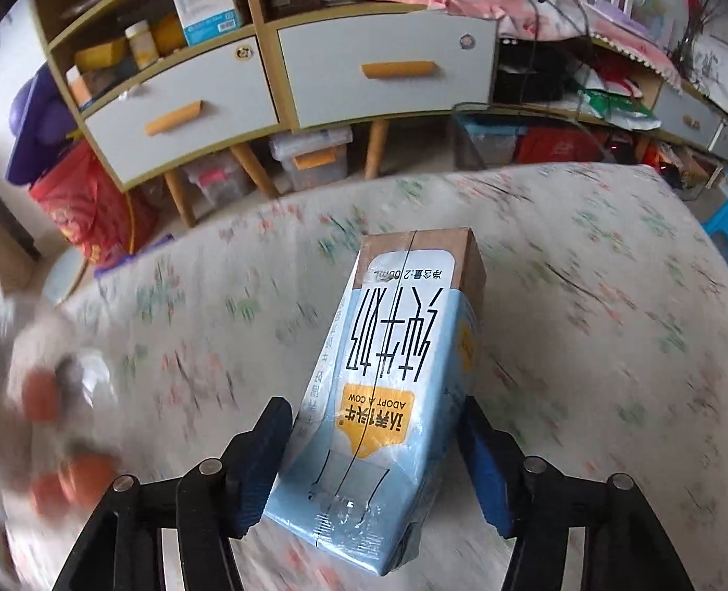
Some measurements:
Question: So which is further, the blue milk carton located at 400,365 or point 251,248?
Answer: point 251,248

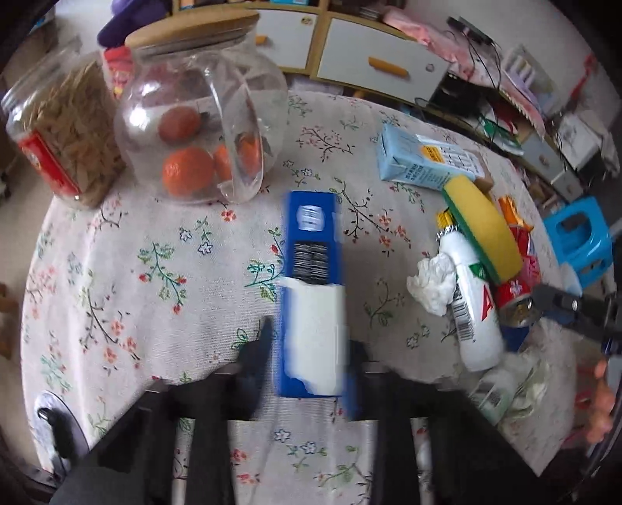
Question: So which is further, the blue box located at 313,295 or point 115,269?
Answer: point 115,269

